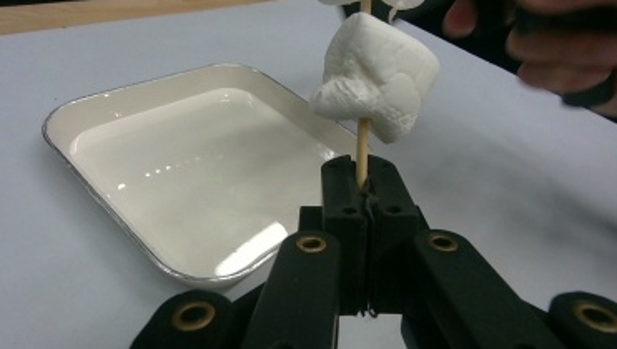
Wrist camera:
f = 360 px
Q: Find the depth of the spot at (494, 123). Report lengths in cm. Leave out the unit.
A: 34.4
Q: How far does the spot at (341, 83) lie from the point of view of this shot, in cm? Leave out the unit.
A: 10.0
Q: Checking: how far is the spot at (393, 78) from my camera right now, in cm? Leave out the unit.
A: 9.9
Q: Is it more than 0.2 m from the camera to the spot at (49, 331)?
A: no
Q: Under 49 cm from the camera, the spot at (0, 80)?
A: yes
